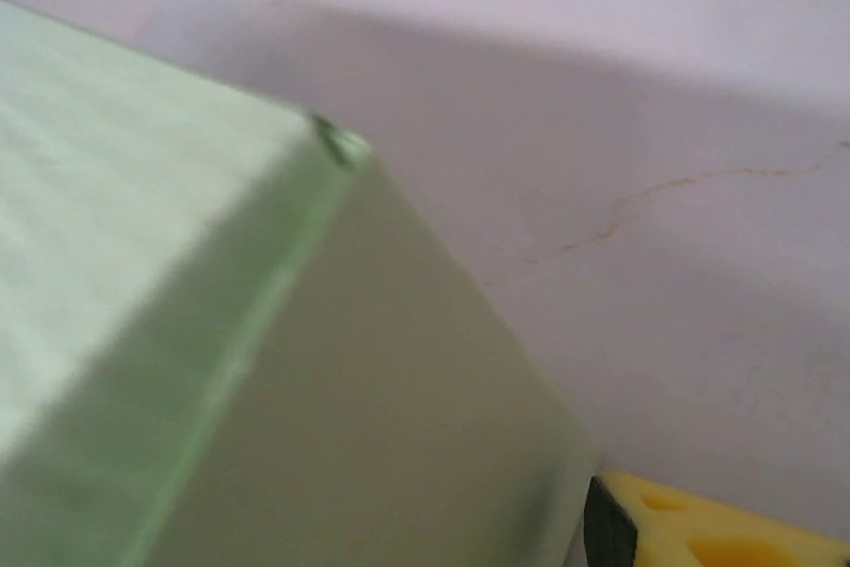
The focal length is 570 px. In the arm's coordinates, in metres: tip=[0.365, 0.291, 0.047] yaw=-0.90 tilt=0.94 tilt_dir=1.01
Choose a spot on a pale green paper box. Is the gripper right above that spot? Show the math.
Pale green paper box: at (177, 350)
Spot straight below the gripper: (465, 498)
Error right in the image ≈ 0.004 m
Error up in the image ≈ 0.007 m
Image right, in the arm's axes = (cos(yaw), sin(yaw)) = (cos(-0.90), sin(-0.90)) = (0.622, -0.783)
Image up, in the arm's axes = (-sin(yaw), cos(yaw)) = (0.783, 0.622)
Move = error right · image right + error up · image up = 0.004 · (0.622, -0.783) + 0.007 · (0.783, 0.622) = (0.008, 0.001) m
Target = tip + move = (0.365, 0.291) + (0.008, 0.001) = (0.373, 0.292) m
Length of the move = √(0.008² + 0.001²) = 0.008 m
Lined up (within 0.02 m)? 0.008 < 0.02, so yes
